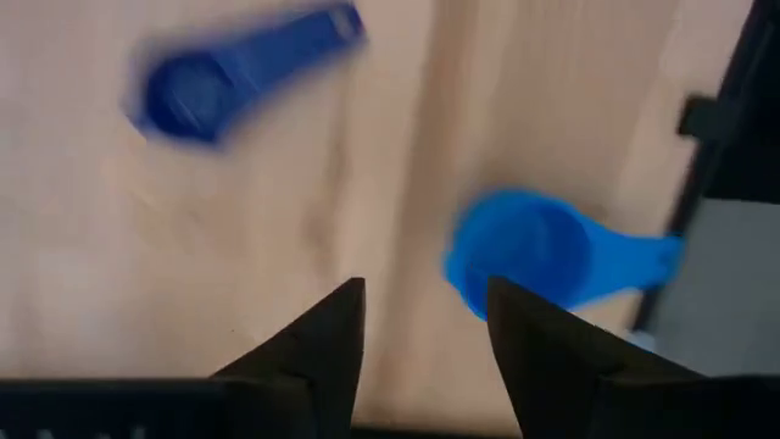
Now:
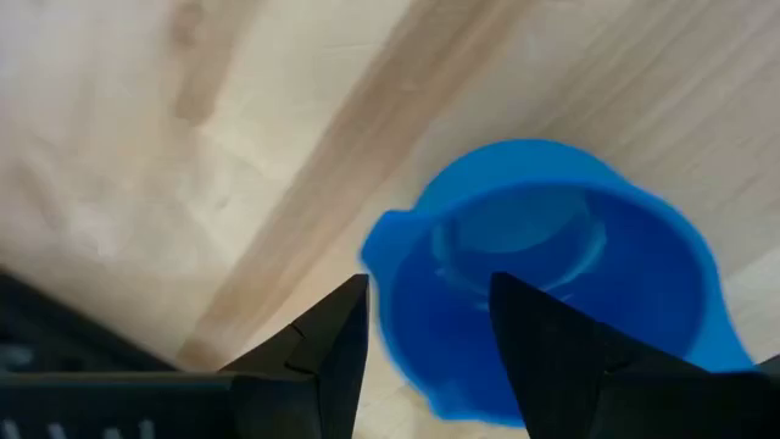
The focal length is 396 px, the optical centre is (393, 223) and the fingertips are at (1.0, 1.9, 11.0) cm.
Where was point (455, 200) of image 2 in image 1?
[473, 240]
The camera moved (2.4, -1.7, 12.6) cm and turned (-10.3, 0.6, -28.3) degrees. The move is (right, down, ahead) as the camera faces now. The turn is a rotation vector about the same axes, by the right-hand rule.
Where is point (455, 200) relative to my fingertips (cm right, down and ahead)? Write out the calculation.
Same point in image 1: (473, 240)
Lens distortion: too large to triangulate
Depth by eye ≈ 9.0 cm
Right of the camera = (x − centre x) × depth / focal length = (455 − 393) × 9.0 / 396 = 1.4 cm
Down from the camera = (y − centre y) × depth / focal length = (200 − 223) × 9.0 / 396 = -0.5 cm
Offset = (right, down, depth) − fingertips = (1.4, -0.5, 9.0) − (1.0, 1.9, 11.0) = (0.4, -2.4, -2.0) cm
If I closed now, would that point be between the fingertips? no
